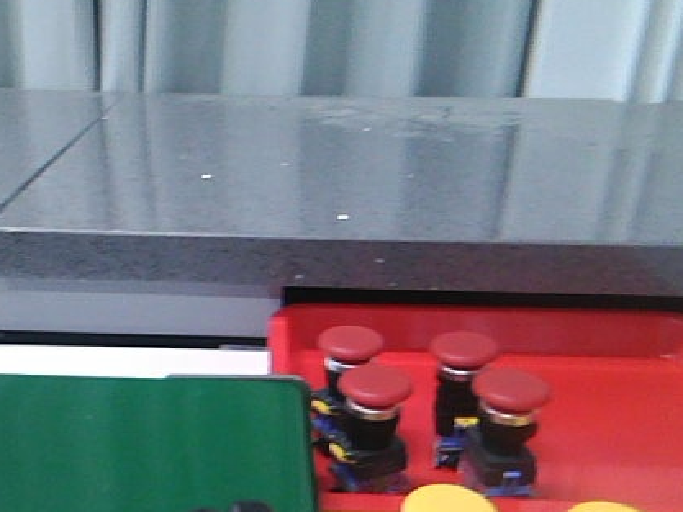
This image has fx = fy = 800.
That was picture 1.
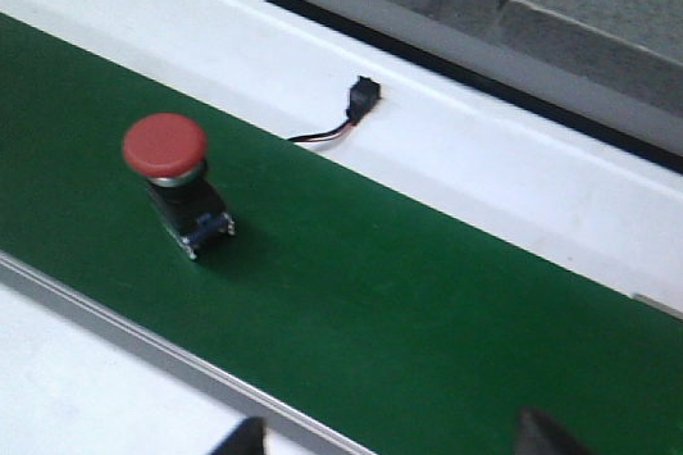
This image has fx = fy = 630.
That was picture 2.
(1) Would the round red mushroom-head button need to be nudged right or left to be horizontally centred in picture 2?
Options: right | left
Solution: right
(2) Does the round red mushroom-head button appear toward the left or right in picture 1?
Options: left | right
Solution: right
